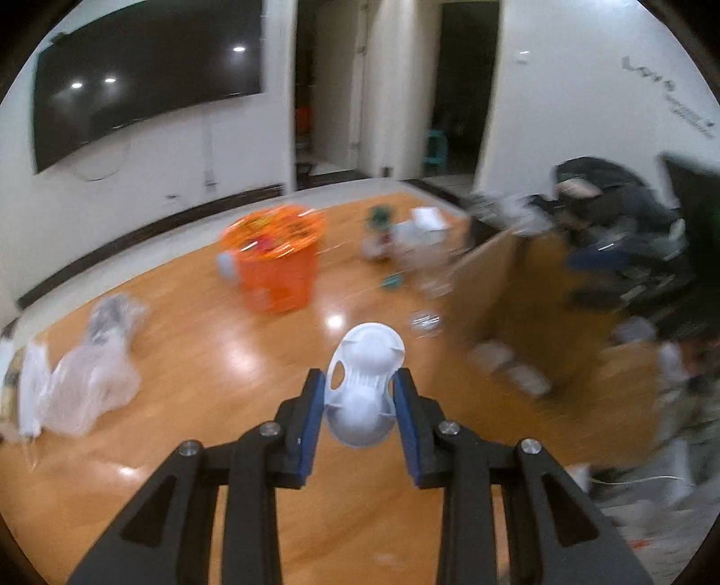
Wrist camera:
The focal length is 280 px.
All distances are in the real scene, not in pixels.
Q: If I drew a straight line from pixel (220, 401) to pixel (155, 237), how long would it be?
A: 181.0 centimetres.
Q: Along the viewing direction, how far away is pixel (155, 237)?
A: 146.6 centimetres.
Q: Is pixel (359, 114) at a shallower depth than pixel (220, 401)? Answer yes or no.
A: No.
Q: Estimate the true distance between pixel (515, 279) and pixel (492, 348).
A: 9.4 centimetres.
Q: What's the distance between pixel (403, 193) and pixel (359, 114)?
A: 195.8 centimetres.
